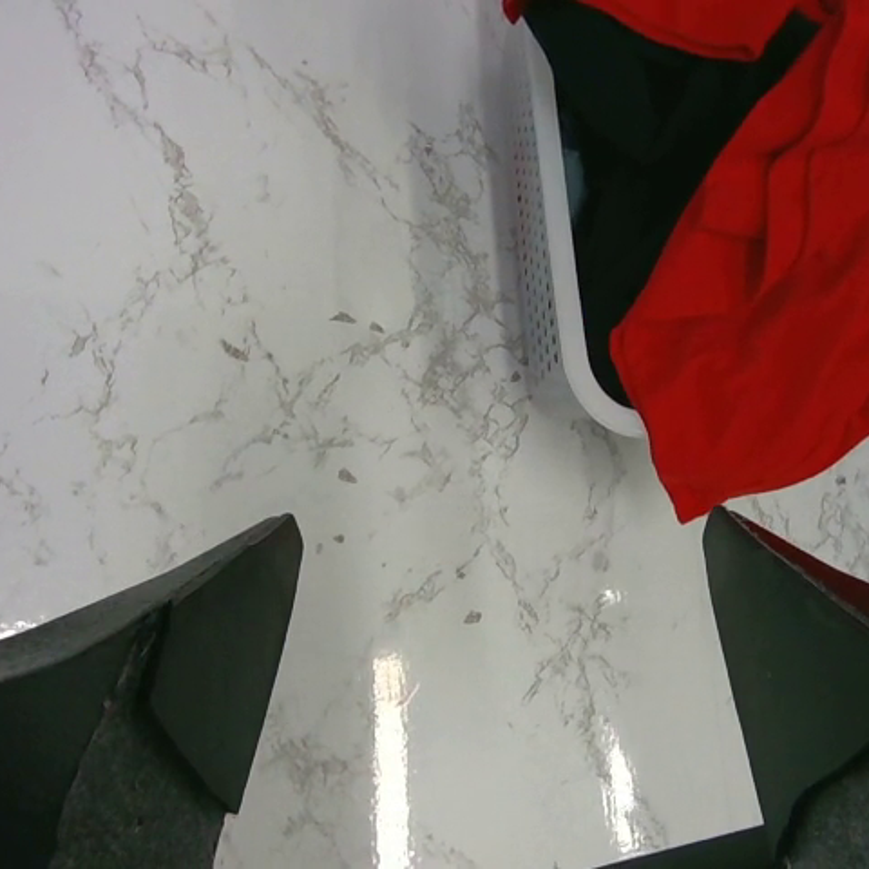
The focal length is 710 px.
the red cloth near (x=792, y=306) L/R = right
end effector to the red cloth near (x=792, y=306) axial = 18 centimetres
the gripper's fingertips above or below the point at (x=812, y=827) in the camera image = above
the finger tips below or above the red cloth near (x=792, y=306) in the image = below
